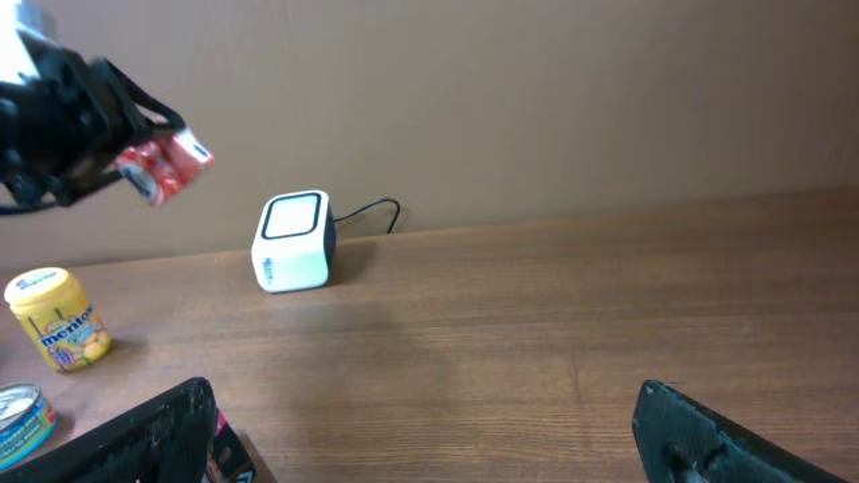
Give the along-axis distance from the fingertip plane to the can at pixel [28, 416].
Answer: Around 0.188 metres to go.
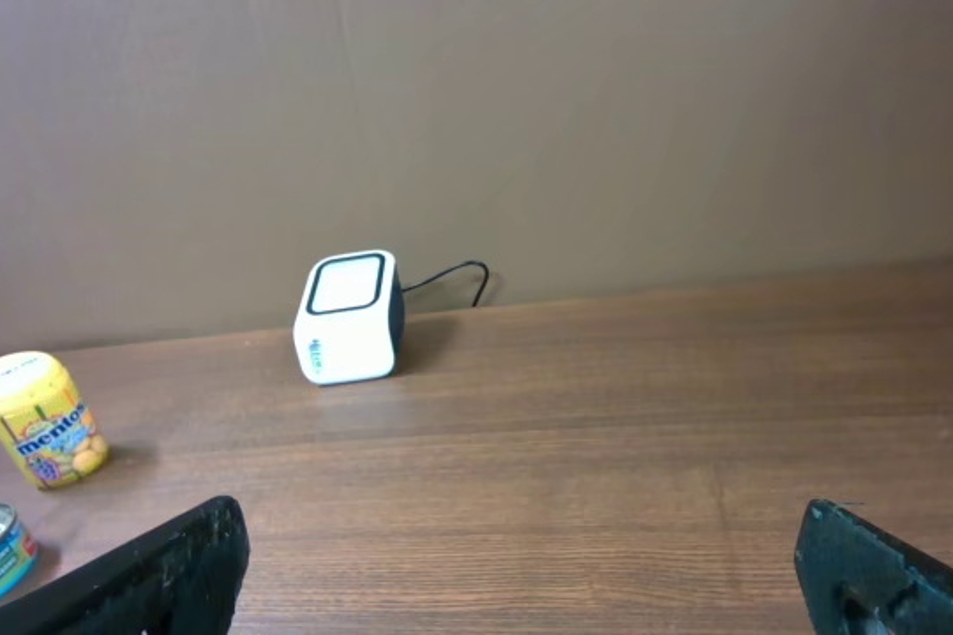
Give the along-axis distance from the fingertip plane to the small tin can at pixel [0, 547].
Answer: Around 0.186 metres to go.
